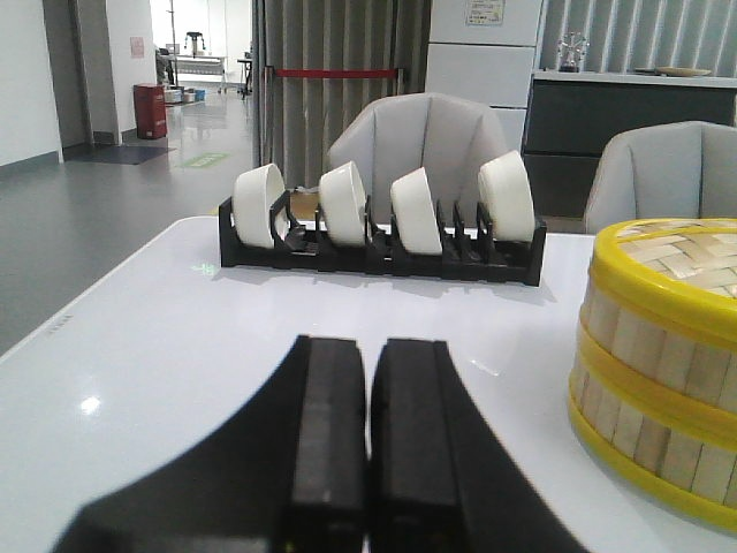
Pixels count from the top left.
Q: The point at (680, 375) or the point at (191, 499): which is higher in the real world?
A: The point at (191, 499).
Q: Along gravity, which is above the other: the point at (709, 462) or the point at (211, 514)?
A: The point at (211, 514).
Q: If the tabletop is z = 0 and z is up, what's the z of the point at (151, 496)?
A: Roughly 0.215 m.
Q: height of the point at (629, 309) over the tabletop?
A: Roughly 0.117 m.
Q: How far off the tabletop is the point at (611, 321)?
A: Roughly 0.102 m.
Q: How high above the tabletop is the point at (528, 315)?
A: Roughly 0.000 m.
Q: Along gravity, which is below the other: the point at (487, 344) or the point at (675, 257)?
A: The point at (487, 344).
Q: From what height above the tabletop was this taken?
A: Roughly 0.266 m.
